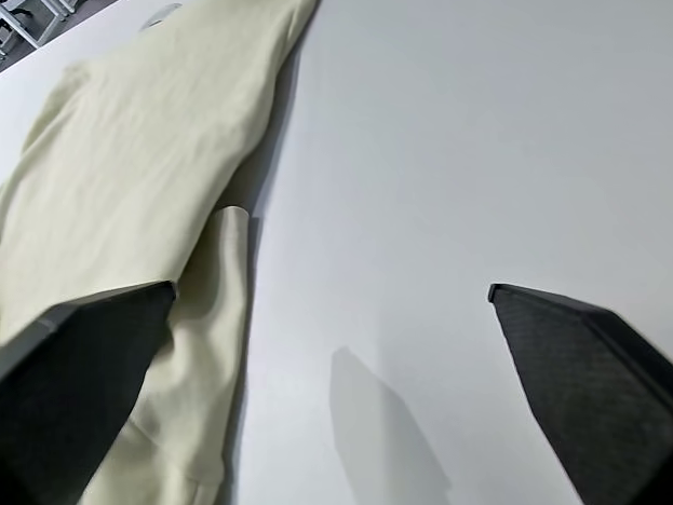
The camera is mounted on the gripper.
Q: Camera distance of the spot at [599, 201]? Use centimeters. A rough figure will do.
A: The depth is 12 cm.
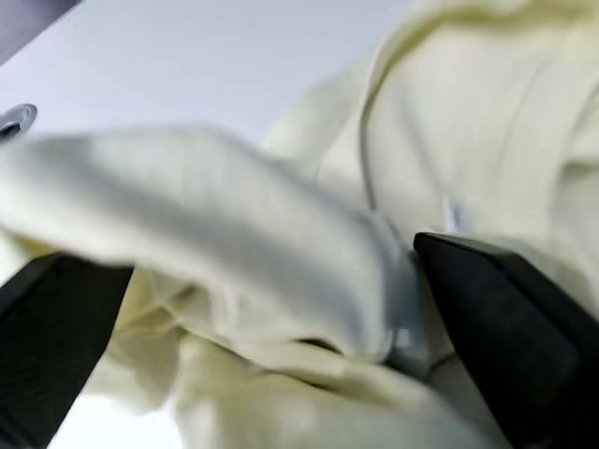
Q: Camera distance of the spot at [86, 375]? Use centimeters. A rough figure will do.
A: The depth is 7 cm.
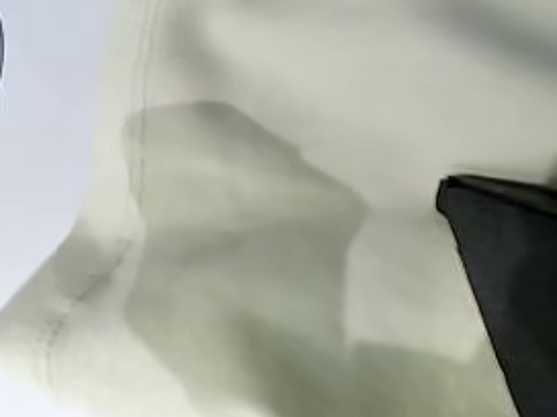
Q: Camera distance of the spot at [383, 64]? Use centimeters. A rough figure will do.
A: The depth is 11 cm.
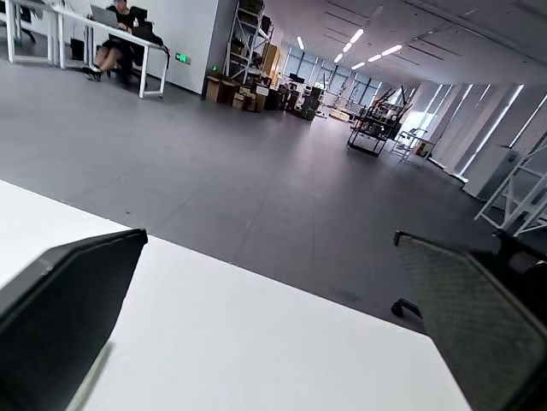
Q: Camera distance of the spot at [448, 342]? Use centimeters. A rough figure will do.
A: The depth is 7 cm.
